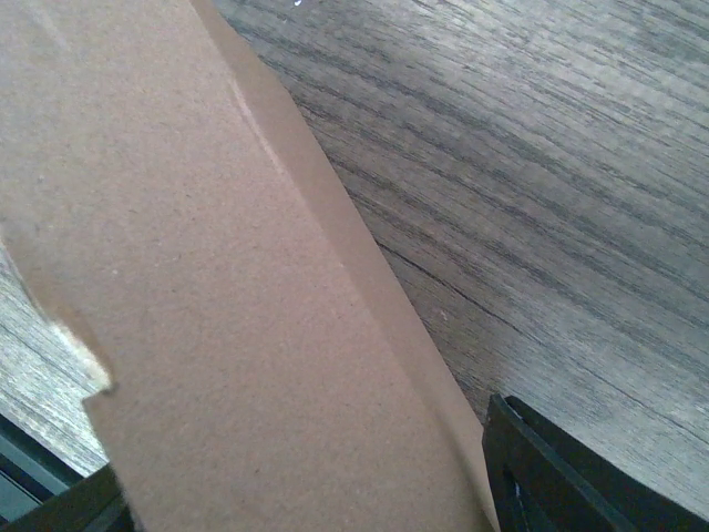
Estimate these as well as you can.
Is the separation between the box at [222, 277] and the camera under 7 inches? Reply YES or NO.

YES

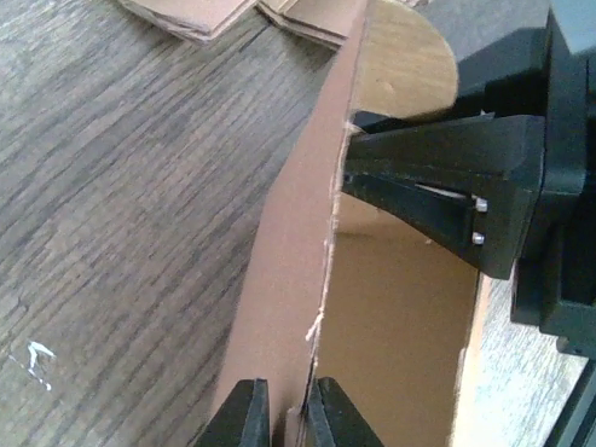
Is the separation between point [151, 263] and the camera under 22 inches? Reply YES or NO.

YES

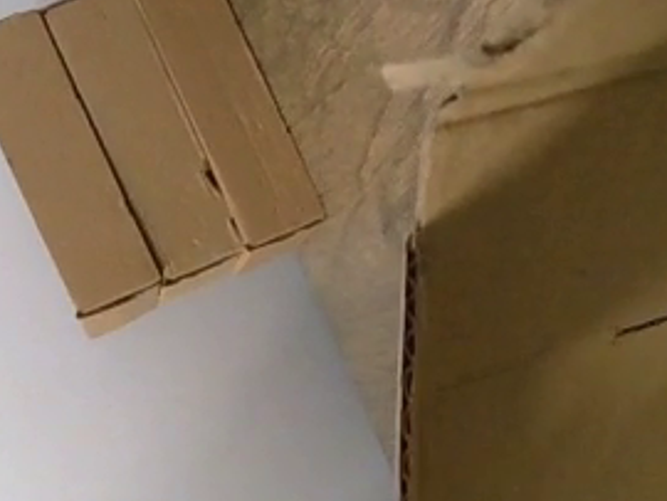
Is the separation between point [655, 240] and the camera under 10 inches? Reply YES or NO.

YES

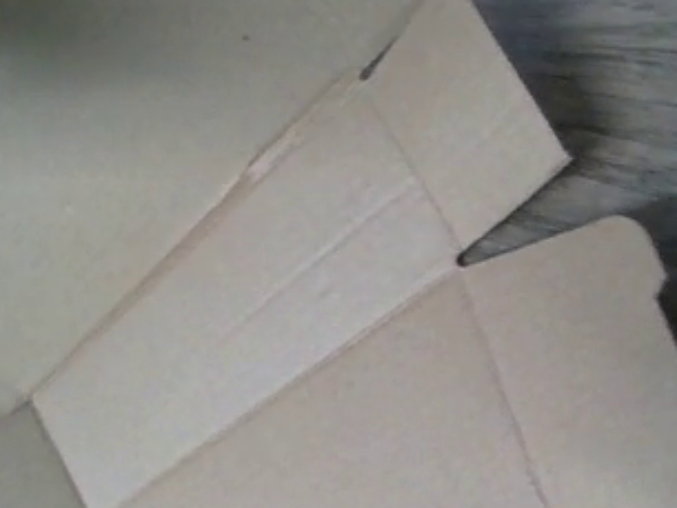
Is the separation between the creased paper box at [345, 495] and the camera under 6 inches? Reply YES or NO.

NO

